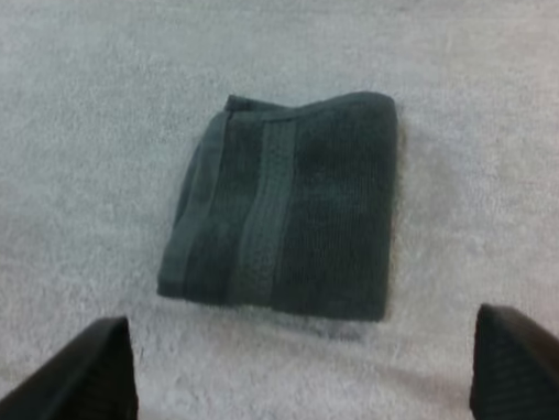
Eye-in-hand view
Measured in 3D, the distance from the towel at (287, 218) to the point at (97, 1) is 267 millimeters.
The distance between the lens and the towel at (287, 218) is 452 millimeters.
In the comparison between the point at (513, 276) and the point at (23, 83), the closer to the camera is the point at (513, 276).
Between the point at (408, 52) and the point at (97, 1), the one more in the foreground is the point at (408, 52).
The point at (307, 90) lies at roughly 491 millimeters from the camera.
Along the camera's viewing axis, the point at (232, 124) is 485 millimeters out.
